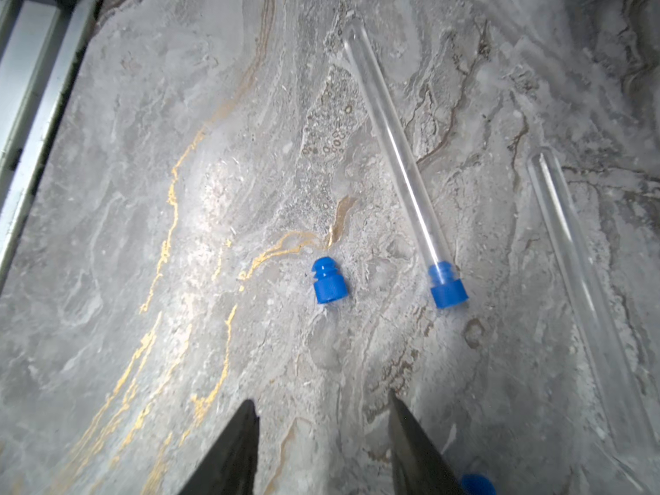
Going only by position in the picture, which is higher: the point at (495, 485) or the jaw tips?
the jaw tips
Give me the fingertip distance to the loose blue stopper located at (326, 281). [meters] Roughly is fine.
~0.06m
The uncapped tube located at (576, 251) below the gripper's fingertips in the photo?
no
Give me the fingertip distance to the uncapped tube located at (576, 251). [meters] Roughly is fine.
~0.16m
